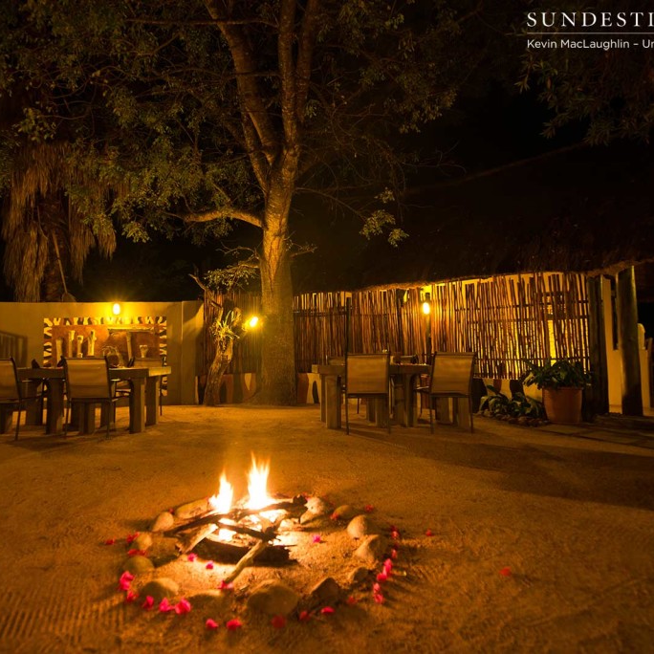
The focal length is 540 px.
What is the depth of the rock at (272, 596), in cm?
229.1
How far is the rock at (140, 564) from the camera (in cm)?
269.7
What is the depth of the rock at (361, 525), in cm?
311.9
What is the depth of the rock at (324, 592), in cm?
233.6
